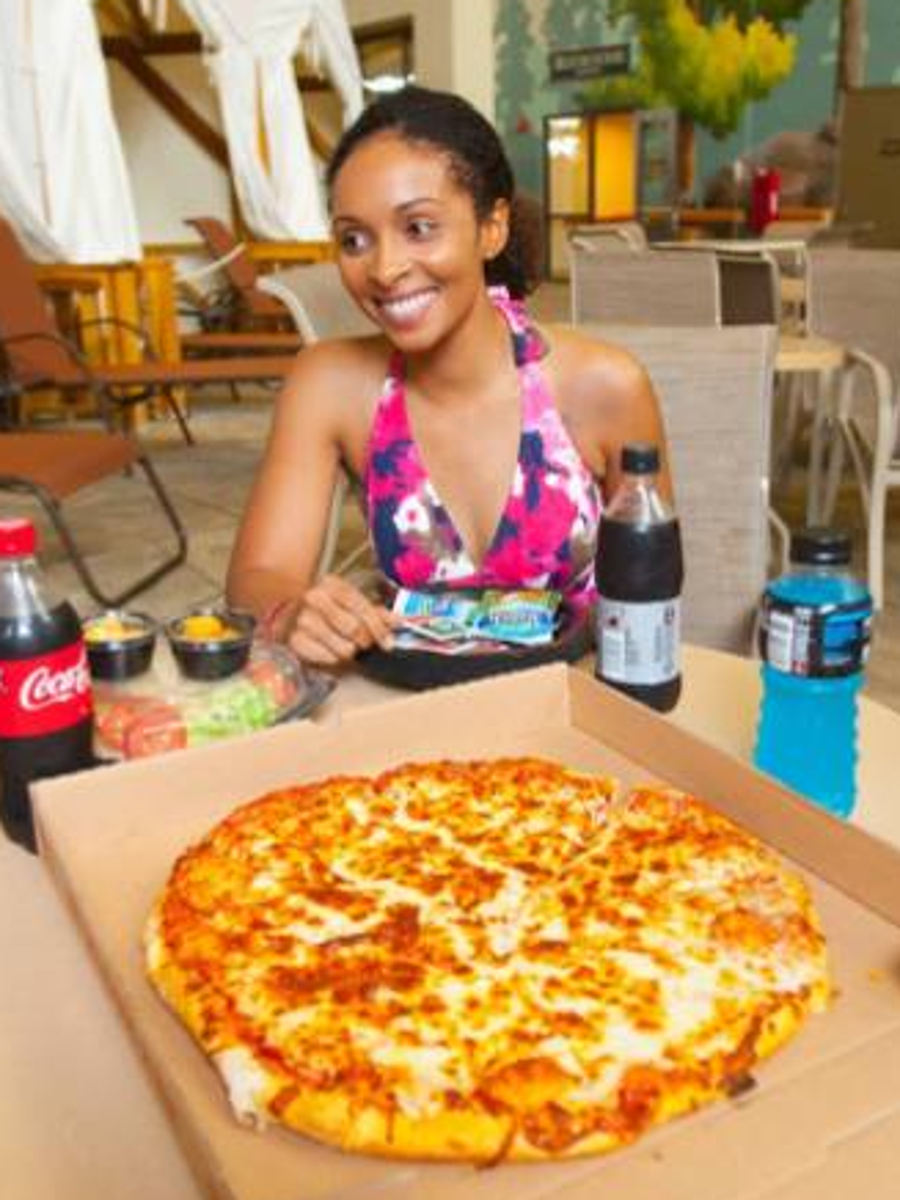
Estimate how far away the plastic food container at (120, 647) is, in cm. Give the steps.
Edges: (83, 637), (158, 638)
Physical span ≈ 8.1 cm
Span in the image = sqrt((158 - 83)^2 + (638 - 637)^2) = 75 px
Focal length ≈ 1130 px
Distance from the camera = focal length * physical span / span in the image = 1130 * 8.1 / 75 = 122.0 cm
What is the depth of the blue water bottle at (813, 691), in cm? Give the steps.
Edges: (822, 529), (802, 797)
Physical span ≈ 25.1 cm
Span in the image = sqrt((822 - 802)^2 + (797 - 529)^2) = 269 px
Distance from the camera = focal length * physical span / span in the image = 1130 * 25.1 / 269 = 105.4 cm
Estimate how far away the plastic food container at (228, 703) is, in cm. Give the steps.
Edges: (94, 732), (334, 677)
Physical span ≈ 25.6 cm
Span in the image = sqrt((334 - 94)^2 + (732 - 677)^2) = 246 px
Distance from the camera = focal length * physical span / span in the image = 1130 * 25.6 / 246 = 117.6 cm
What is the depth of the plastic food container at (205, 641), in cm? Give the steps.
Edges: (167, 638), (254, 638)
Physical span ≈ 9.4 cm
Span in the image = 254 - 167 = 87 px
Distance from the camera = focal length * physical span / span in the image = 1130 * 9.4 / 87 = 122.1 cm
